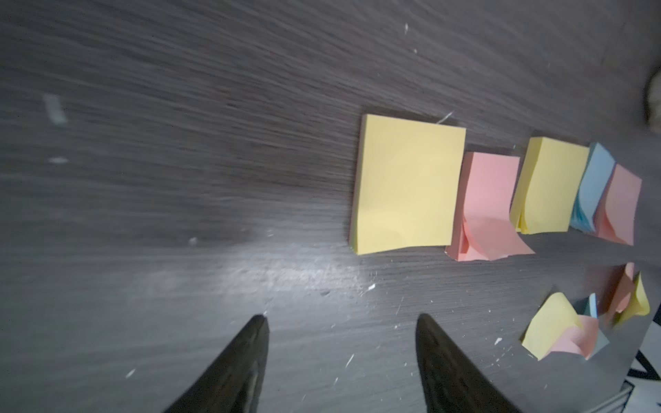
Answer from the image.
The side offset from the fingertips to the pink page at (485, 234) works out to 0.11 meters to the right.
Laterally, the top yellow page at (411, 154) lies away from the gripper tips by 0.05 meters to the right.
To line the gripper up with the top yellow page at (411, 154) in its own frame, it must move 0.05 meters up.
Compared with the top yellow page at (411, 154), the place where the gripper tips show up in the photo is lower.
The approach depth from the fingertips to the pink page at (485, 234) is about 0.08 meters.
